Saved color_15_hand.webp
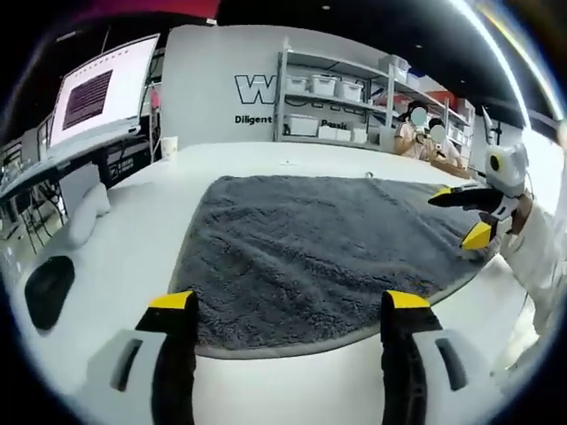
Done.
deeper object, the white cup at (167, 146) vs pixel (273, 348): white cup at (167, 146)
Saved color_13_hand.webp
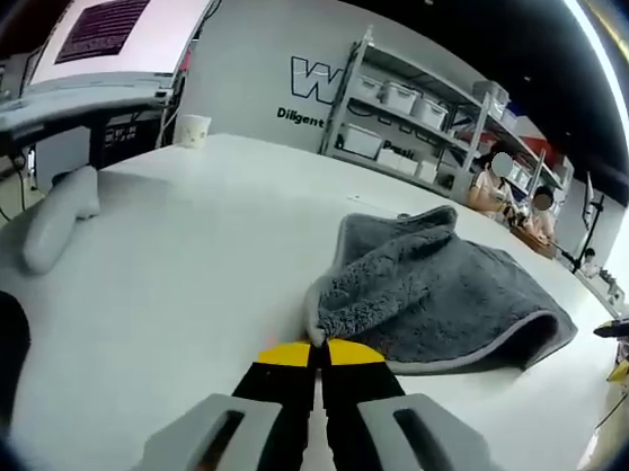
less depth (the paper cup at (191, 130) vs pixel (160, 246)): pixel (160, 246)
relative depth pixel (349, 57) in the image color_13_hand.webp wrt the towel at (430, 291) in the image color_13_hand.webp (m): 1.953
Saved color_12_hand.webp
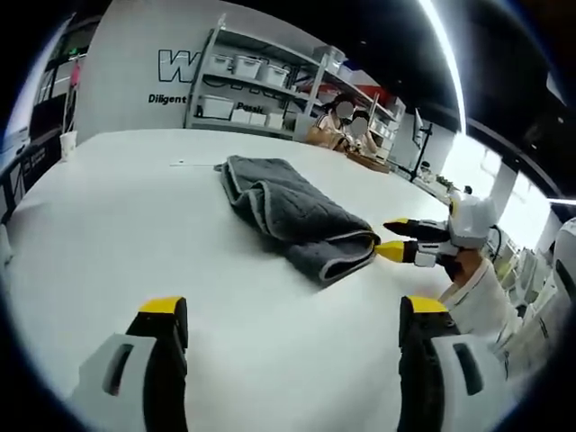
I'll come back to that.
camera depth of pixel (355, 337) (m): 0.155
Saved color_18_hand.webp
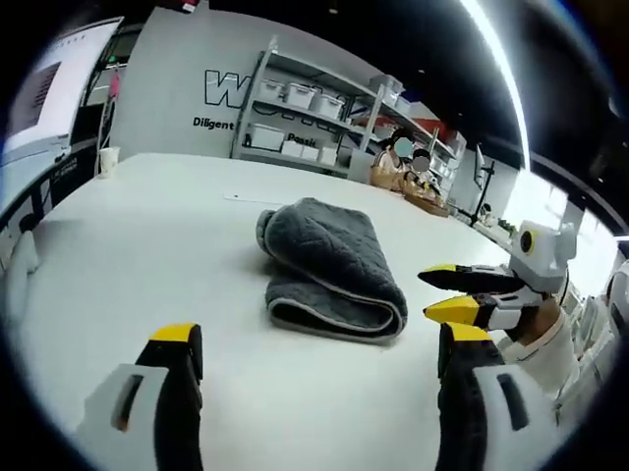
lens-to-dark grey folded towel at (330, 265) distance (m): 0.233
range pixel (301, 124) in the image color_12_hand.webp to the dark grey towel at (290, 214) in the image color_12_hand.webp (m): 1.768
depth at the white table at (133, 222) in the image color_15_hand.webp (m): 0.193
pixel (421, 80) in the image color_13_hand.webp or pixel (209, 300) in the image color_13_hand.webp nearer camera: pixel (209, 300) in the image color_13_hand.webp
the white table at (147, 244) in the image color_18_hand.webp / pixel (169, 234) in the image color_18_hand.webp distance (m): 0.044
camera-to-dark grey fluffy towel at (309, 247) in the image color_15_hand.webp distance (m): 0.176
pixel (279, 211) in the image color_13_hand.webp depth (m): 0.320
